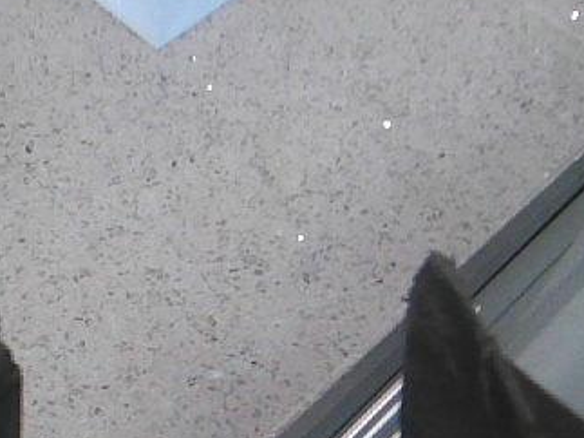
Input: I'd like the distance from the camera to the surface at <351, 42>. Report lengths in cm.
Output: The depth is 41.8 cm.
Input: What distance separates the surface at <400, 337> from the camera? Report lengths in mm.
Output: Approximately 360 mm.
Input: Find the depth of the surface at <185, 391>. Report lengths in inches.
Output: It's 12.6 in away.
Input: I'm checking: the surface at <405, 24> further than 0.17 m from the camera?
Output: yes
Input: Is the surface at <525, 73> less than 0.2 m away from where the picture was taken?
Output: no
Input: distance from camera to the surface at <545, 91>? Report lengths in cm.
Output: About 41.2 cm from the camera.
